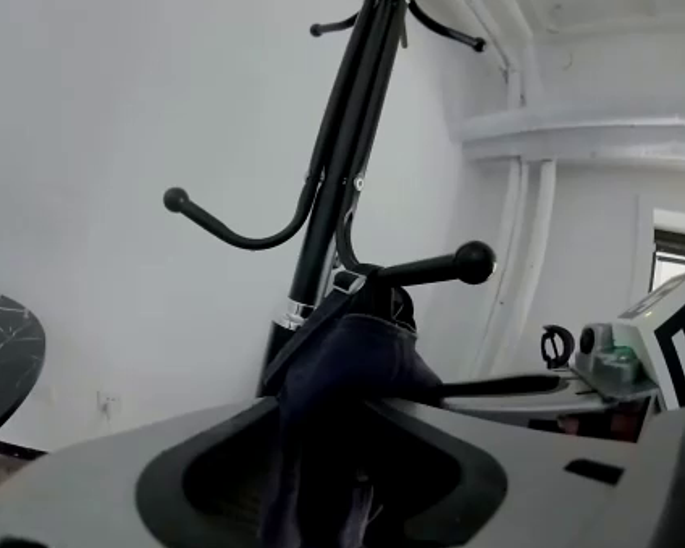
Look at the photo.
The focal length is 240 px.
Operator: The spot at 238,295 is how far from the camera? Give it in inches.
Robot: Somewhere near 31.1 inches.
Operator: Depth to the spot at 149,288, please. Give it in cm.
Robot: It's 61.4 centimeters away.
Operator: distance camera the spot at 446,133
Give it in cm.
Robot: 131.1 centimeters from the camera.
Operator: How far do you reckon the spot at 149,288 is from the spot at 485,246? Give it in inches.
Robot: Best guess: 32.7 inches.
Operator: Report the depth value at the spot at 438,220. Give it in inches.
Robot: The spot at 438,220 sits about 54.6 inches away.
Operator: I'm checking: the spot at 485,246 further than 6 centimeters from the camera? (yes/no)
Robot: yes
